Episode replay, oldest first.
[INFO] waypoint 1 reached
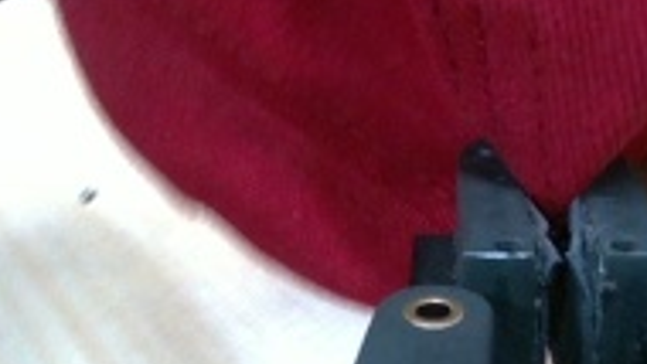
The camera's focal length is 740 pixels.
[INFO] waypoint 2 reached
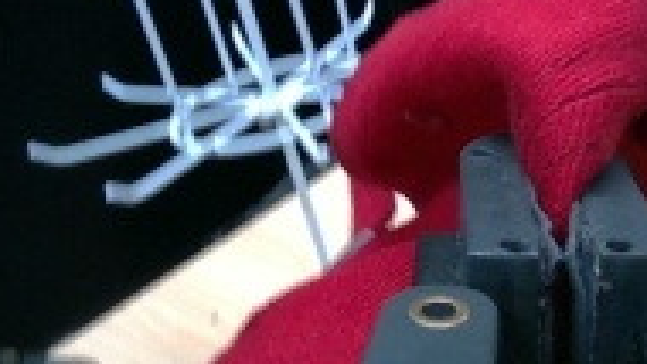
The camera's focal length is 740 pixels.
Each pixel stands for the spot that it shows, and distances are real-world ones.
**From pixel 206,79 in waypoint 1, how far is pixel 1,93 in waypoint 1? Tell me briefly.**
Close to 366 mm.

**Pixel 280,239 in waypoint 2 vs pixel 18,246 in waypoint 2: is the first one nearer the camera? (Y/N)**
Y

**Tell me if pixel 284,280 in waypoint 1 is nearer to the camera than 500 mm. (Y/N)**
Y

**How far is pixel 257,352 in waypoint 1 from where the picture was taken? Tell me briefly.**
Depth: 257 mm.

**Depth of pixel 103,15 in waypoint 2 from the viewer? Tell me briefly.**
Estimated at 1355 mm.

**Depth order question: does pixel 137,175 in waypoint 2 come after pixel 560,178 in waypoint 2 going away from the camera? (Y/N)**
Y

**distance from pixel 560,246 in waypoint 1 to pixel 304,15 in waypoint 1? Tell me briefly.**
roughly 64 mm

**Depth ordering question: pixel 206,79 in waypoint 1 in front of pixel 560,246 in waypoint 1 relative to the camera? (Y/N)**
N

